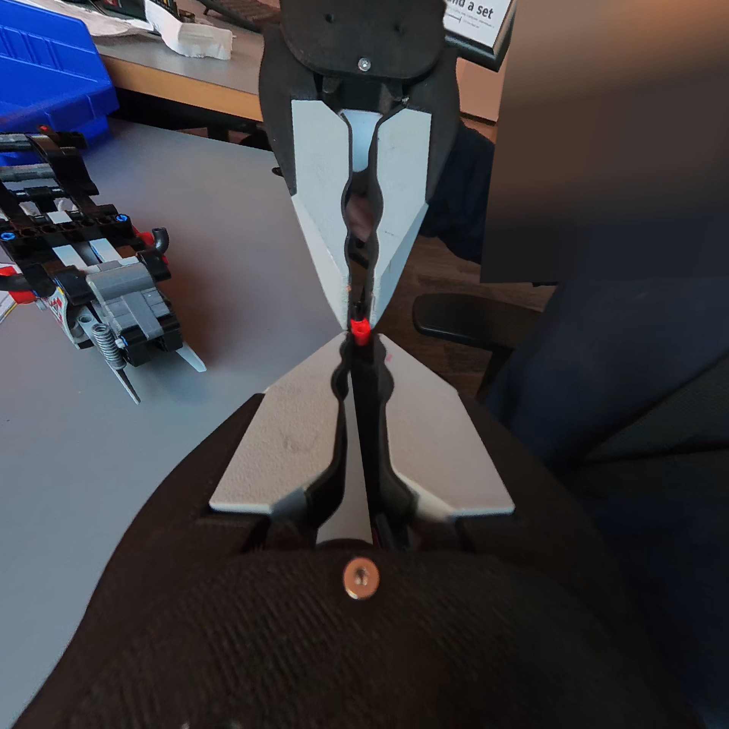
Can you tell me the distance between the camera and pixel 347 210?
202 mm

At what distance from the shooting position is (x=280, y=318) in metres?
0.266

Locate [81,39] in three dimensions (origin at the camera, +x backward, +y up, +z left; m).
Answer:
(-0.359, 0.381, 0.331)

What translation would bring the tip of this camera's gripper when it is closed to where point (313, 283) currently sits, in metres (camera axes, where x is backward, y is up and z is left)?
(-0.155, 0.066, 0.051)

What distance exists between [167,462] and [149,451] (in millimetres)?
12

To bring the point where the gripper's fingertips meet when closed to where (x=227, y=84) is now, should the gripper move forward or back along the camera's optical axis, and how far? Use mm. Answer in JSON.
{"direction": "forward", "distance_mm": 293}

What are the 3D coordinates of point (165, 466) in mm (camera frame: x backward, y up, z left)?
(-172, -57, 112)

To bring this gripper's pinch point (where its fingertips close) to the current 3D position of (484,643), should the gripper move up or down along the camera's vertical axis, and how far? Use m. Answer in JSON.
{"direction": "down", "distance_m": 0.054}

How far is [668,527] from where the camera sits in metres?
0.136

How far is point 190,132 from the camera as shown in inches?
20.55

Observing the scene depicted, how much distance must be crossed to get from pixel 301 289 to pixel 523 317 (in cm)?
30.5

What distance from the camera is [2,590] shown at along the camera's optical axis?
127mm

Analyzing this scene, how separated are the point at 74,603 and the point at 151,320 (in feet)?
0.411

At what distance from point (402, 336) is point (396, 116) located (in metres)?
1.191

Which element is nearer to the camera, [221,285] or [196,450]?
[196,450]

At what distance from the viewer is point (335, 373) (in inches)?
4.09

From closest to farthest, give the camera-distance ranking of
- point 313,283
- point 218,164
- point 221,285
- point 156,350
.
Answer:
point 156,350
point 221,285
point 313,283
point 218,164

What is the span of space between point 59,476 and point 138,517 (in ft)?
0.486

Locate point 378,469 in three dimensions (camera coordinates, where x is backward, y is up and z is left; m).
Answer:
(-0.212, -0.073, -0.010)

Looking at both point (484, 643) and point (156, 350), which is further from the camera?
point (156, 350)

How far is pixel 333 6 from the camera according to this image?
132mm

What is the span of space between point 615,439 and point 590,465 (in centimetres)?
2.5

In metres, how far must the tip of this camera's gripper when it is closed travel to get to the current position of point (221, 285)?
0.186

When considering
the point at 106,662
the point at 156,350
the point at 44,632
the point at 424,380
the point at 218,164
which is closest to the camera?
the point at 106,662

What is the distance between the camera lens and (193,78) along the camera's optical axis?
424 mm

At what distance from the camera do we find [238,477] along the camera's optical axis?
0.229ft

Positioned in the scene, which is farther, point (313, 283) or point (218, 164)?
point (218, 164)
